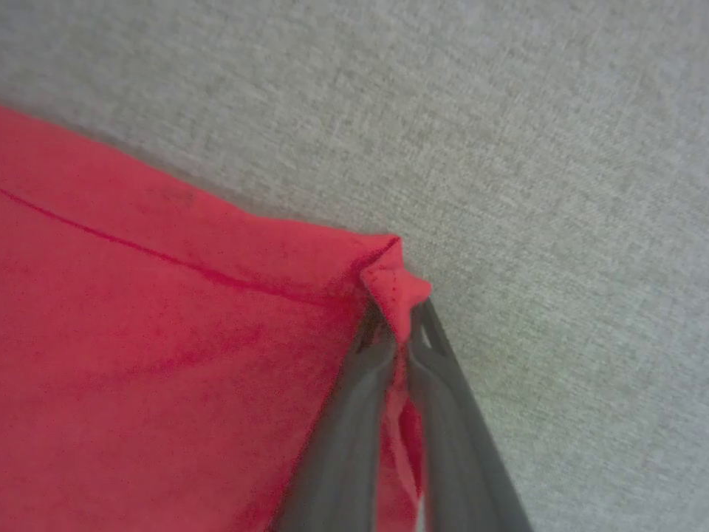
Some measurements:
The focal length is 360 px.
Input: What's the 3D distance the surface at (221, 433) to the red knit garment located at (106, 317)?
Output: around 4.0 centimeters
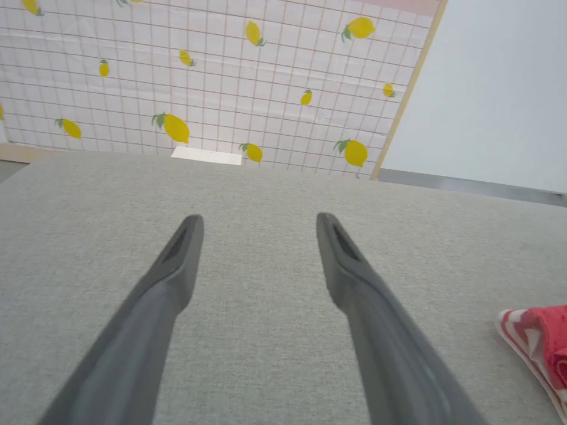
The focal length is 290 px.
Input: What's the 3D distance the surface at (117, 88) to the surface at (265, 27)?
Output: around 46.8 centimeters
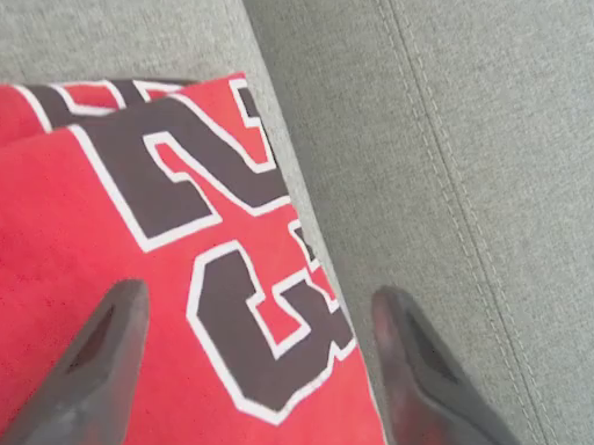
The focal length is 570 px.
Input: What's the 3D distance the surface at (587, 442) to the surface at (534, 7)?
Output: around 21.5 centimeters
